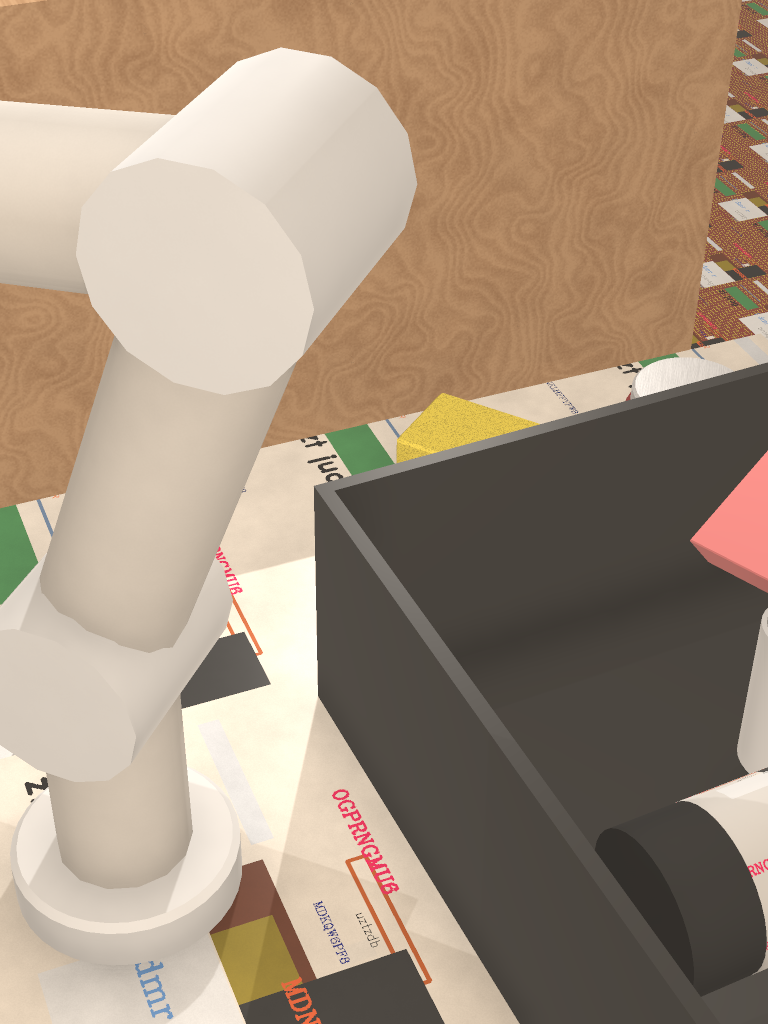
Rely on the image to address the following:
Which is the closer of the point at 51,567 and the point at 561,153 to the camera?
the point at 51,567

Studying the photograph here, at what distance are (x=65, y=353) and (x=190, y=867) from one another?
519 millimetres

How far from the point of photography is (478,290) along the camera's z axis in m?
1.422

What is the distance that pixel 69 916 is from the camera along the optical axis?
2.919 ft

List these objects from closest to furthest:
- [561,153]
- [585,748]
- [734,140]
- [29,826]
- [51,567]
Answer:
[51,567]
[29,826]
[585,748]
[561,153]
[734,140]

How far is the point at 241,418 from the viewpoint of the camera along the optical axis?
0.687 meters

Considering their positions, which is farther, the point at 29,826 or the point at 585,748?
the point at 585,748

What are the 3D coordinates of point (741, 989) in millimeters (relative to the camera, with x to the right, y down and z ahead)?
(192, 256, 896)

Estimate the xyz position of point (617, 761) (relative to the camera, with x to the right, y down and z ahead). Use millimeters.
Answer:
(144, 153, 1025)

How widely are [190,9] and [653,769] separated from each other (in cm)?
61.4

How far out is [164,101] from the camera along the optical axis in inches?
47.58

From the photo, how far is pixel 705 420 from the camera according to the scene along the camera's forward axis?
1.066 meters

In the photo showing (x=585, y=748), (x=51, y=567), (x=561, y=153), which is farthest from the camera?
(x=561, y=153)

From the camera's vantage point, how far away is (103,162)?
636 millimetres

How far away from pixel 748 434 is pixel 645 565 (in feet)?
0.366

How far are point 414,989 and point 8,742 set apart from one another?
10.11 inches

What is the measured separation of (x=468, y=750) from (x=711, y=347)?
656mm

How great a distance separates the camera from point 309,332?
2.004 feet

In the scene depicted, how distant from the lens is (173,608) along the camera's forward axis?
77.9 centimetres

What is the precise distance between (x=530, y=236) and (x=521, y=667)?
1.522ft

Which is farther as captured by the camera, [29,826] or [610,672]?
[610,672]

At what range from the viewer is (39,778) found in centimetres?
101.3

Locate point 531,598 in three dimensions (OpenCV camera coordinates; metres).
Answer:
(0.097, 0.057, 1.093)
